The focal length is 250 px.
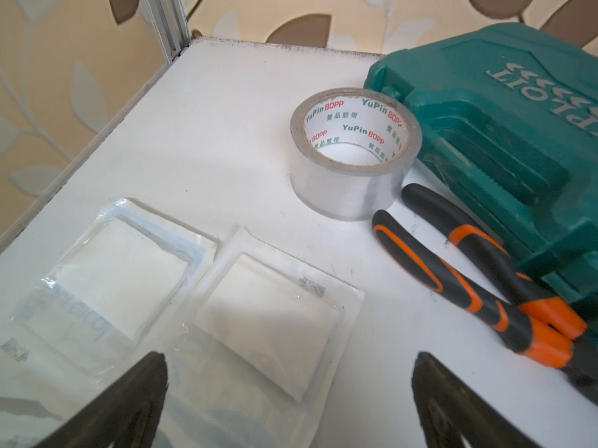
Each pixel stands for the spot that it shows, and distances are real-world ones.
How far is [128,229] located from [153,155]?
0.084 metres

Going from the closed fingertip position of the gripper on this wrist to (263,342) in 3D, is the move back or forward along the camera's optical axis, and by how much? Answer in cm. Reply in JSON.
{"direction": "forward", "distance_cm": 5.1}

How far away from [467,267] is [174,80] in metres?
0.357

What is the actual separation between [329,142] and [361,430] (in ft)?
0.665

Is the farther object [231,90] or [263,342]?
[231,90]

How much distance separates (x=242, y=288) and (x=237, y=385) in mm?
51

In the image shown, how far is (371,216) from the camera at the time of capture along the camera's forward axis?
0.641 ft

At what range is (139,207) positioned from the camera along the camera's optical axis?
0.200 metres

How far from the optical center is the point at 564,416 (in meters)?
0.134

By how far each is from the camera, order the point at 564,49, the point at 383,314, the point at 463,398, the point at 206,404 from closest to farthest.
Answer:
the point at 463,398
the point at 206,404
the point at 383,314
the point at 564,49

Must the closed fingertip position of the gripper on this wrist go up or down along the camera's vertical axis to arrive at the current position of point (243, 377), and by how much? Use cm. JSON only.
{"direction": "down", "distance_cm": 2.9}

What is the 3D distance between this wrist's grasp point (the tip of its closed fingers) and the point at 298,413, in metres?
0.054

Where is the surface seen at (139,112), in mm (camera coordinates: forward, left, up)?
(268, 175, 115)

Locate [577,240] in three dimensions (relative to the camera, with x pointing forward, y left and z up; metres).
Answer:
(0.137, -0.146, -0.008)

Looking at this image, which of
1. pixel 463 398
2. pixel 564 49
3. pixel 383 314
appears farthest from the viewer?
pixel 564 49

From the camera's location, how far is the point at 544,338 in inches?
5.39

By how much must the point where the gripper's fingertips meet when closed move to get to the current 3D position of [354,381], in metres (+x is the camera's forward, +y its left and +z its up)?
(0.044, -0.034, -0.031)

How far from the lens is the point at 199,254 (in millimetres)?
174

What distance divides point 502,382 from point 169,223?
227 mm

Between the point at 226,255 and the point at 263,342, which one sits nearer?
the point at 263,342

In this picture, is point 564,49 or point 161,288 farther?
point 564,49

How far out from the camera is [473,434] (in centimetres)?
6.6

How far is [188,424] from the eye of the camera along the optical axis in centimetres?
12.6

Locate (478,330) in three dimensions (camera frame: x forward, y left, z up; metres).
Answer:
(0.155, -0.109, -0.061)

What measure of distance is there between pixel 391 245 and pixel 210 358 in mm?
130

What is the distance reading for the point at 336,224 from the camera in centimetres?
19.5

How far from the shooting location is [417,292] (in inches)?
6.58
